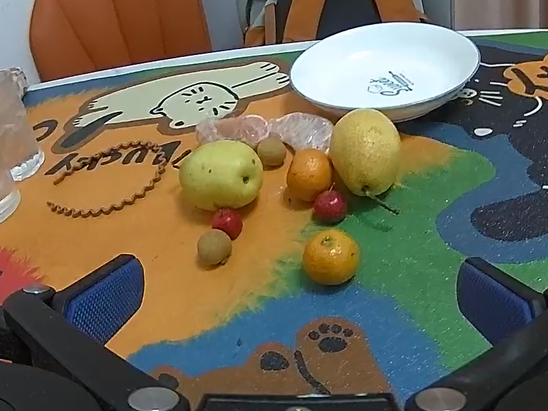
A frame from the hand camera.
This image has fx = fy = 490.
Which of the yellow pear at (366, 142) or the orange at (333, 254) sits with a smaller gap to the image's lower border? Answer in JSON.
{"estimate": "the orange"}

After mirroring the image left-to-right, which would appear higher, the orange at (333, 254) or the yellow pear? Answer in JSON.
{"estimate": "the yellow pear"}

